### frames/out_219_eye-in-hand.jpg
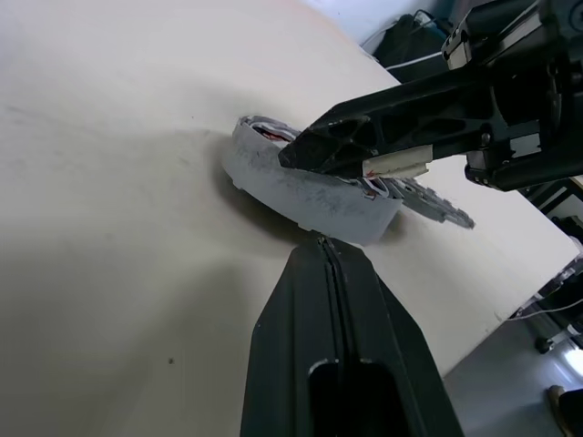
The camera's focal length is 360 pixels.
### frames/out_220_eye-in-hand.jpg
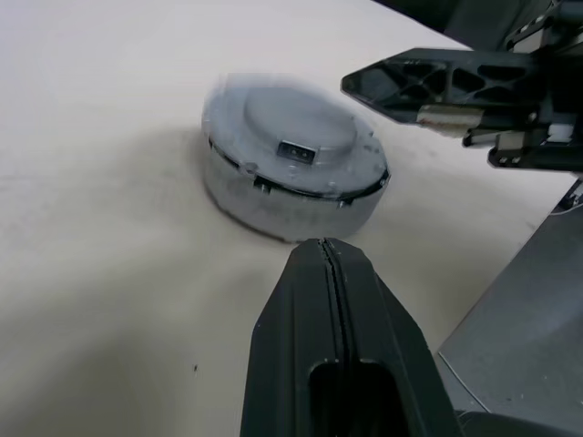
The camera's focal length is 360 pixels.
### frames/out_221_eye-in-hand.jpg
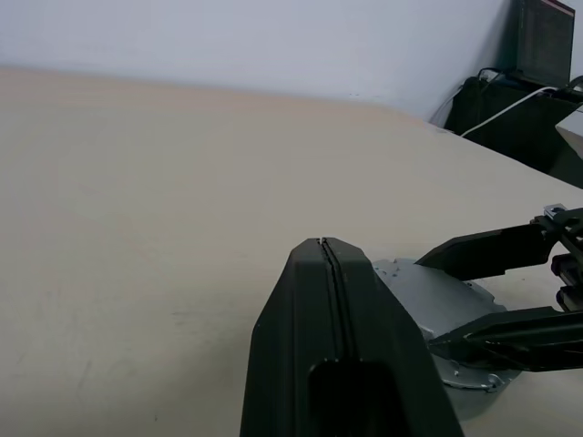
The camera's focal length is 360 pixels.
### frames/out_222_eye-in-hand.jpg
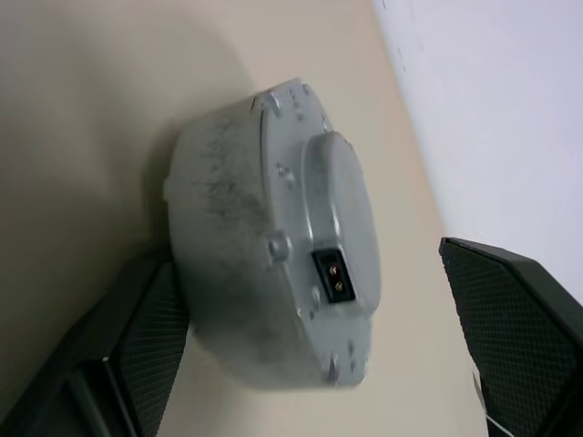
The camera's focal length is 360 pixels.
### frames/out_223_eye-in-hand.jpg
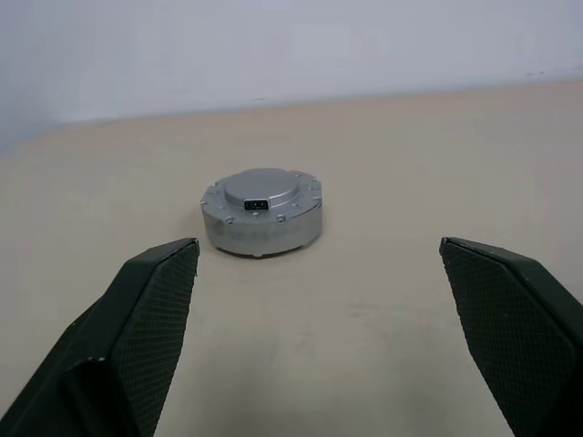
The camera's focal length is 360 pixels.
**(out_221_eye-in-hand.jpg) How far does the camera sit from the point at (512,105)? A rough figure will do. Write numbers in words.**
Eight hundred forty-nine millimetres

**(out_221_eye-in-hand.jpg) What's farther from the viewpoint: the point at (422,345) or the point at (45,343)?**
The point at (45,343)

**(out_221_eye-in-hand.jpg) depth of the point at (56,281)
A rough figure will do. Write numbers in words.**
One hundred eighty-five millimetres

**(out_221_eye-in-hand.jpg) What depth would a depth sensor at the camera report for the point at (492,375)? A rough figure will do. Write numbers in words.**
One hundred forty-three millimetres

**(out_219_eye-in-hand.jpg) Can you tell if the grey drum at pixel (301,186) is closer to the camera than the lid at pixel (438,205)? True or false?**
True

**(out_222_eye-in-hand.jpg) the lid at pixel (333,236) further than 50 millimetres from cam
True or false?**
True

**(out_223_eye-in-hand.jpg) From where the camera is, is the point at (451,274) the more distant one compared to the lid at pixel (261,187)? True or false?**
False

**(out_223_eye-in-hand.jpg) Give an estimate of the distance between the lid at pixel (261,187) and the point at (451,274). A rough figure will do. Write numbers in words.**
One hundred sixty-six millimetres

